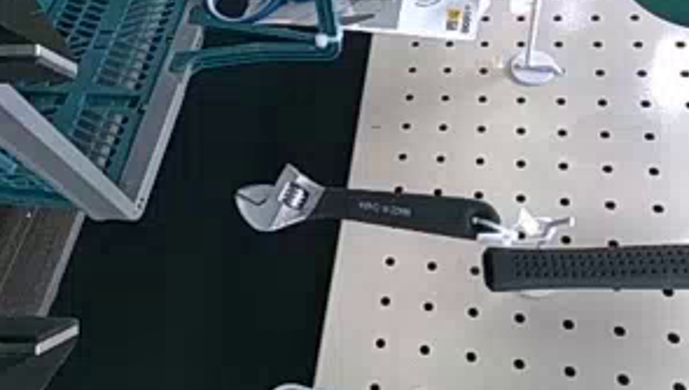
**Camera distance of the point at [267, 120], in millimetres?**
462 mm.

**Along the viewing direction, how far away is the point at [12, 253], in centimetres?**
36.3 cm.

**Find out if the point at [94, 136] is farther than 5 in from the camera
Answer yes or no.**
Yes.

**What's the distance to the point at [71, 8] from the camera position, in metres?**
0.403 m.

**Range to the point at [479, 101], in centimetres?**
42.5 cm.

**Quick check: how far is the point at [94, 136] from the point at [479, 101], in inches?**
11.7 in.

